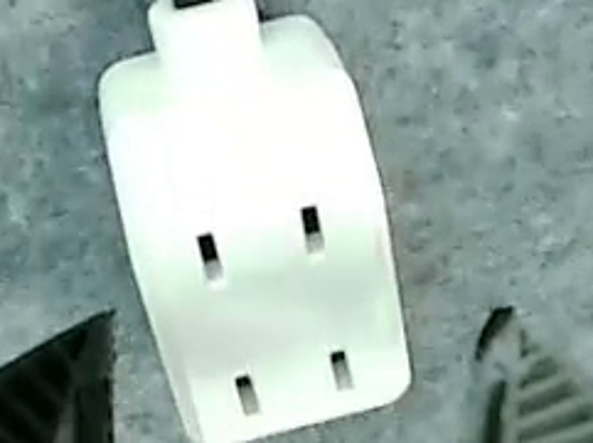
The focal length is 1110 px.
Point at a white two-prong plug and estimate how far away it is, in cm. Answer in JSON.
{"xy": [247, 180], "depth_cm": 12.2}
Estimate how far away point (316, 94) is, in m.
0.120
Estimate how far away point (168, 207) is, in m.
0.124
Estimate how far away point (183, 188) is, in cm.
12.3
